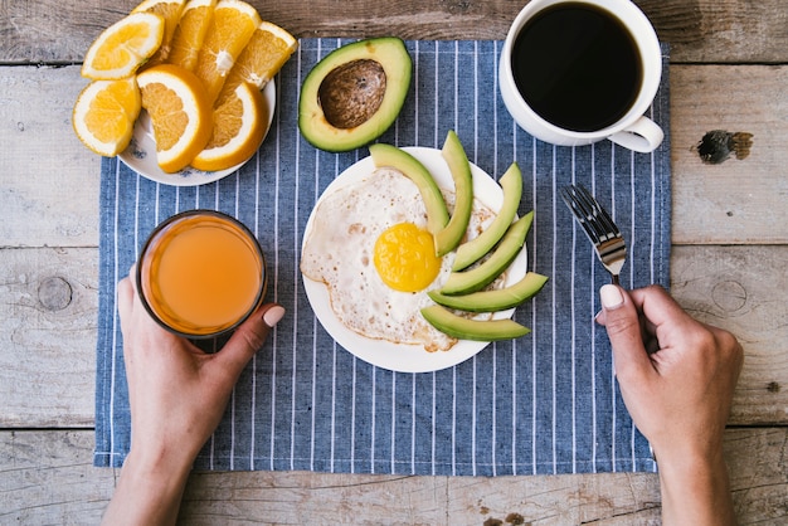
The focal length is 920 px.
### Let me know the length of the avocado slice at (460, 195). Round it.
0.08 m

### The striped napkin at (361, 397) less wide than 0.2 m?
no

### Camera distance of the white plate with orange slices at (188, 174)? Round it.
0.67 m

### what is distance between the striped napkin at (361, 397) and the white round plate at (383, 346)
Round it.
0.05 m

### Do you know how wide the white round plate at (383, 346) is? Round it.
0.16 m

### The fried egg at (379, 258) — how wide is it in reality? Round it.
0.12 m

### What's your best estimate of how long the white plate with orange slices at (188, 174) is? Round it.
0.11 m

